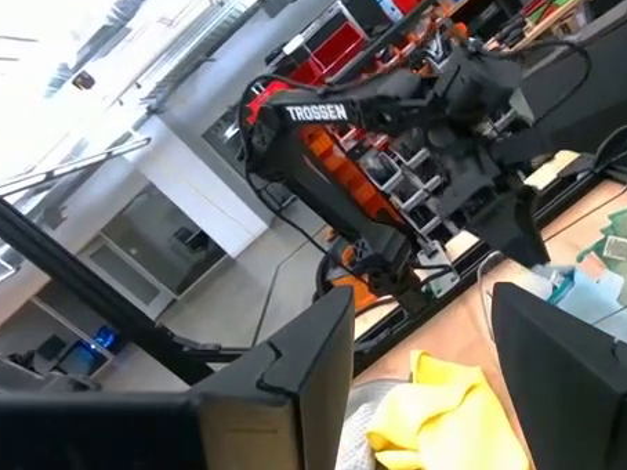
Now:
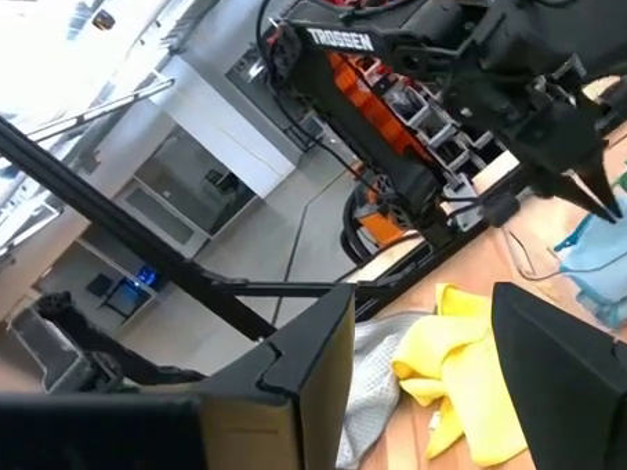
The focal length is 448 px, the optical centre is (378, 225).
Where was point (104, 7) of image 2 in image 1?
[85, 69]
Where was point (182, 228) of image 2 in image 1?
[148, 287]
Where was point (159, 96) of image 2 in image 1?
[133, 154]
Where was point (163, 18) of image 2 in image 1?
[144, 80]
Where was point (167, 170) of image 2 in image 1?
[135, 227]
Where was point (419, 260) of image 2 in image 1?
[393, 326]
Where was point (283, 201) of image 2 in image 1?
[254, 260]
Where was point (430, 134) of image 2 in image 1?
[403, 199]
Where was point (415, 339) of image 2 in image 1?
[390, 408]
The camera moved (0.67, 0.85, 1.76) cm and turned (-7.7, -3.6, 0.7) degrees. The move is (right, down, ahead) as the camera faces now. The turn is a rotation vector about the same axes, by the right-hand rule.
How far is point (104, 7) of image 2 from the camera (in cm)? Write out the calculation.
In image 1: (85, 69)
Lens distortion: small
Corrected for the turn = (85, 69) rotated by (7.7, 3.6, -0.7) degrees = (106, 9)
Shift in x = 106 - 104 = 2 px, too small to triangulate
Depth by eye: about 401.9 cm
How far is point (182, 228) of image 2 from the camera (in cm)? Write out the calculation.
In image 1: (148, 287)
Lens distortion: small
Corrected for the turn = (148, 287) rotated by (7.7, 3.6, -0.7) degrees = (185, 228)
Shift in x = 185 - 182 = 3 px, too small to triangulate
Depth by eye: about 571.5 cm
